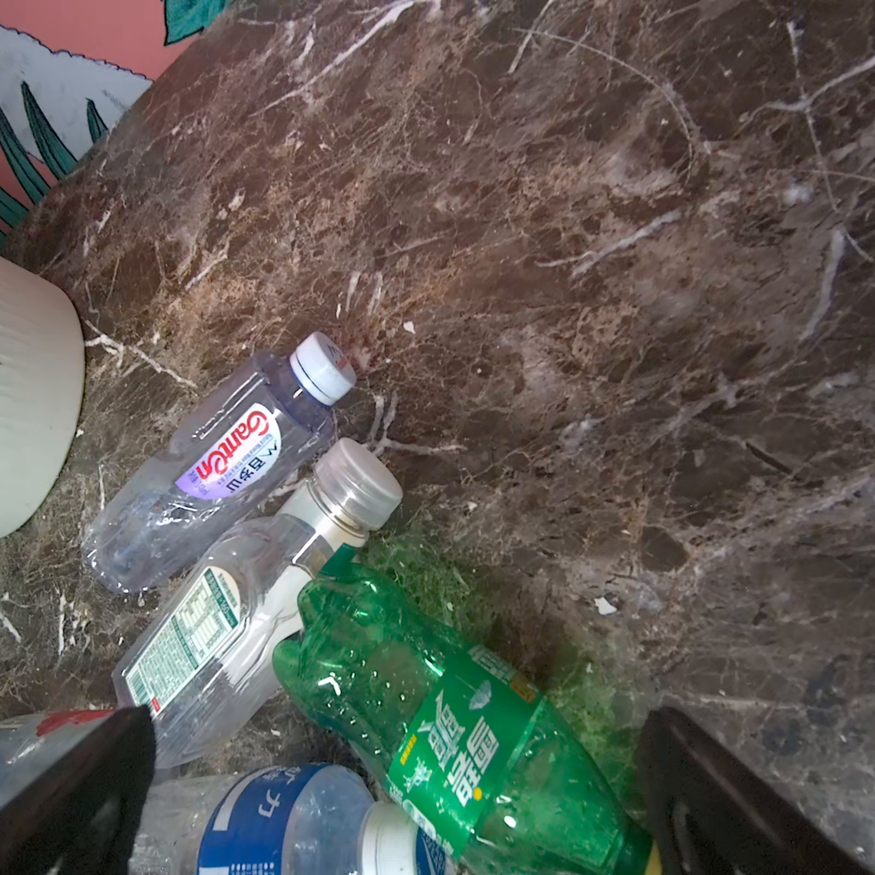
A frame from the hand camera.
Which of the cap near (319, 362) or the green plastic bottle near (460, 736) could be slid left, as the camera sees it, without getting any closer to the other?
Answer:
The cap
Which sits closer to the frame's right border: the cap near (319, 362) or the green plastic bottle near (460, 736)?
Answer:
The green plastic bottle
First claim: the cap near (319, 362) is not nearer the camera than the green plastic bottle near (460, 736). Second claim: the green plastic bottle near (460, 736) is not nearer the camera than the cap near (319, 362). Which is mistaken, the first claim or the second claim?
Answer:
The second claim
